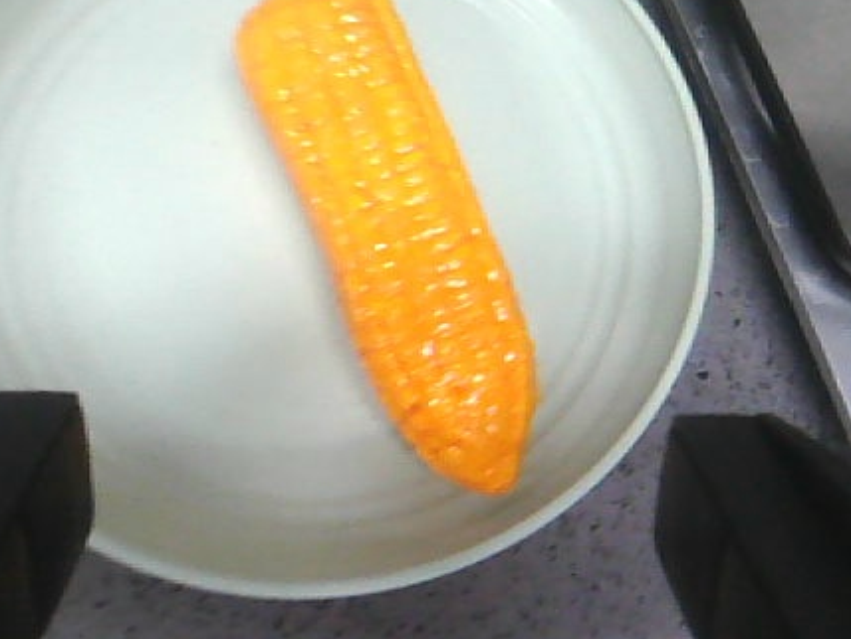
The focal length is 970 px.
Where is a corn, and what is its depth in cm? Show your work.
Position in the image: (391, 223)
Opposite edges: (328, 262), (478, 198)
Apparent span = sqrt((478 - 328)**2 + (262 - 198)**2) = 163 px
True span ~ 3.8 cm
Distance = focal length * true span / apparent span = 970 * 3.8 / 163 = 22.6 cm
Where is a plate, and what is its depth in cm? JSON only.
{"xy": [44, 215], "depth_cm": 24.8}
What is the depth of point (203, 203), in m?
0.255
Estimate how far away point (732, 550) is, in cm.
8.6
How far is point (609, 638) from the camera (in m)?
0.229
